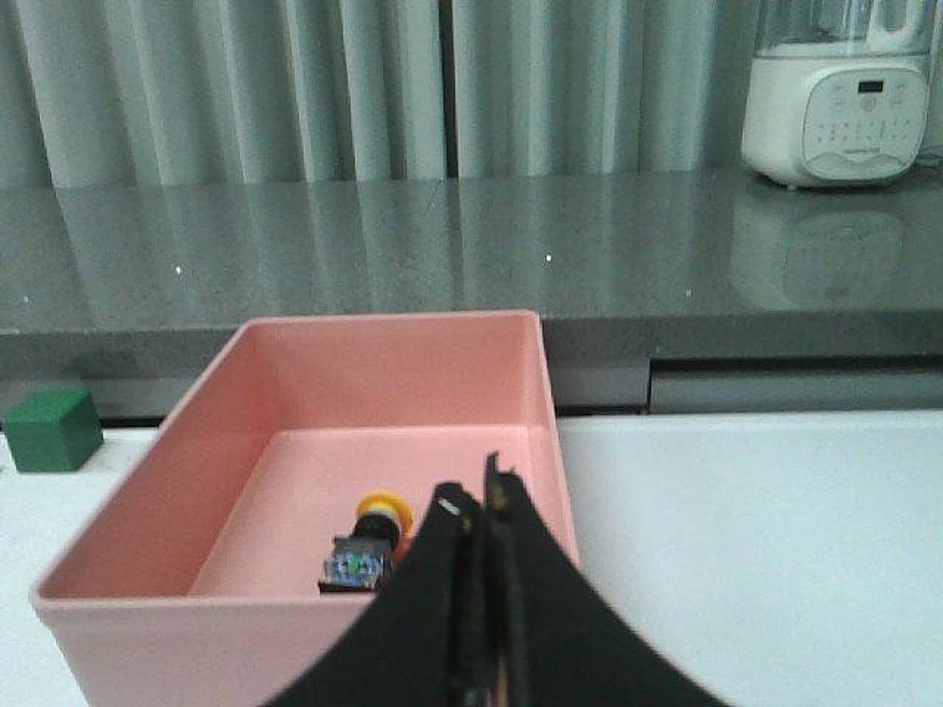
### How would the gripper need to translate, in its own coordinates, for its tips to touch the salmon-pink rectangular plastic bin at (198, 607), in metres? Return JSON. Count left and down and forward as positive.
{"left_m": 0.117, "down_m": 0.144, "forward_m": 0.149}

